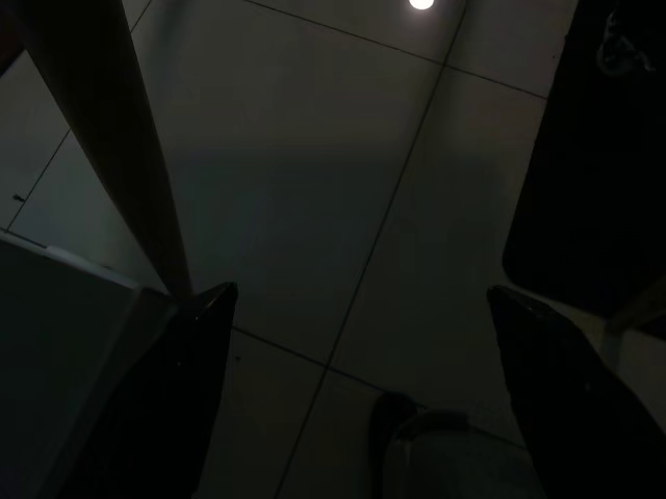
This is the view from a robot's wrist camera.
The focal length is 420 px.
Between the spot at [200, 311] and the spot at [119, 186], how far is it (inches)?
10.6 inches or so.
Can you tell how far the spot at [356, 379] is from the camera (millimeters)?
Roughly 655 millimeters from the viewpoint.
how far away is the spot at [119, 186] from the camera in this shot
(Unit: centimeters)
Depth: 31.6 centimeters.
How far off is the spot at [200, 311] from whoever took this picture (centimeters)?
It's about 9.1 centimeters away.
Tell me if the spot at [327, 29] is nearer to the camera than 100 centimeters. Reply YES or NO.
YES
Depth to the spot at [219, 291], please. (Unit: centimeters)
The depth is 10.7 centimeters.
